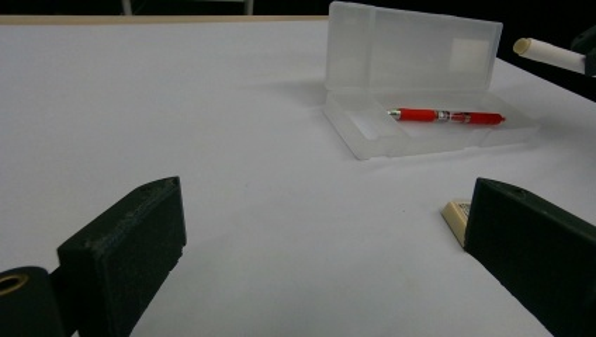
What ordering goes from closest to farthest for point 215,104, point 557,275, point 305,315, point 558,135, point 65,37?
point 557,275 → point 305,315 → point 215,104 → point 65,37 → point 558,135

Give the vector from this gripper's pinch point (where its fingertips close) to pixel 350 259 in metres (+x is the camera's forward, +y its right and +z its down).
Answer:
(0.055, 0.019, 0.043)

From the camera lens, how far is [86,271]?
0.180ft

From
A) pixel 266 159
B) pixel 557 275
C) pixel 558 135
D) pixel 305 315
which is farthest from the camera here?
pixel 558 135

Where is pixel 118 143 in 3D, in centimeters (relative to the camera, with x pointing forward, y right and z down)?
(20.3, -12.0, -1.6)

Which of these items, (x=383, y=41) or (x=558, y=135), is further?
(x=558, y=135)

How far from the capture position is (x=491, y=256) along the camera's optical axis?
0.088 meters

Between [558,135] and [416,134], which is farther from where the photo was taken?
[558,135]

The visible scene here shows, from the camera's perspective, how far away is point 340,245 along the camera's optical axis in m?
0.173

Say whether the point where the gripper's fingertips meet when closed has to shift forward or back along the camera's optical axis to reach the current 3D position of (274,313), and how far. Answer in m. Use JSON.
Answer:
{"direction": "forward", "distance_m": 0.026}

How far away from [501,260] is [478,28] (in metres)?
0.310

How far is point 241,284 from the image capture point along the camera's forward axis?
14.6 cm

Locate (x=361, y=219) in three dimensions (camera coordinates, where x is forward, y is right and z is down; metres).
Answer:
(0.190, 0.041, 0.032)

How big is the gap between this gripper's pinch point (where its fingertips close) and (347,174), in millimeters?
111

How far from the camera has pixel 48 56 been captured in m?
0.272

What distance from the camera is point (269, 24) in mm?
449

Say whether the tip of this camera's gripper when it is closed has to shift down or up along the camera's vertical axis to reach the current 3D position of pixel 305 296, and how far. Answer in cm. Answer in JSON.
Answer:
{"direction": "down", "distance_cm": 5.6}

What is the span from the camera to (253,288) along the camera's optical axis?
5.72 inches

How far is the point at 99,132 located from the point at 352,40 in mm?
211

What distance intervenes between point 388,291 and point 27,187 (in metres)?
0.203

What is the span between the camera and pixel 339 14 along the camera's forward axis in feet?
0.820

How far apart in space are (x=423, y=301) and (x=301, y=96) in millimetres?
207

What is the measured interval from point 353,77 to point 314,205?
0.142 meters

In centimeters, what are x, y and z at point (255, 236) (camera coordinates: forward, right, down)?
(16.8, -2.3, 3.8)

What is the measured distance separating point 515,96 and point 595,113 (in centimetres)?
11.2

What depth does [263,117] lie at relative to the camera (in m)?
0.258

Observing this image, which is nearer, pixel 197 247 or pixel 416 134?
pixel 197 247
